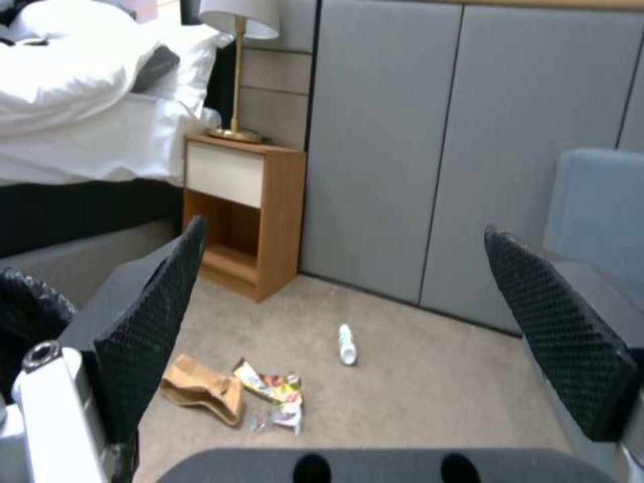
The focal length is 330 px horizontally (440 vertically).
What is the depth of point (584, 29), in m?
1.073
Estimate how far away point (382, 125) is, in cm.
131.8
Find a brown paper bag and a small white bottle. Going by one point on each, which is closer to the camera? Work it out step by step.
Brown paper bag: pixel (201, 391), depth ≈ 71.8 cm
Small white bottle: pixel (345, 344), depth ≈ 96.3 cm
Compare the depths: 71.8 < 96.3
Closer: brown paper bag
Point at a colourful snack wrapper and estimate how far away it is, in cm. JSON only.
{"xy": [268, 385], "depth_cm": 78.8}
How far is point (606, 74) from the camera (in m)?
1.068
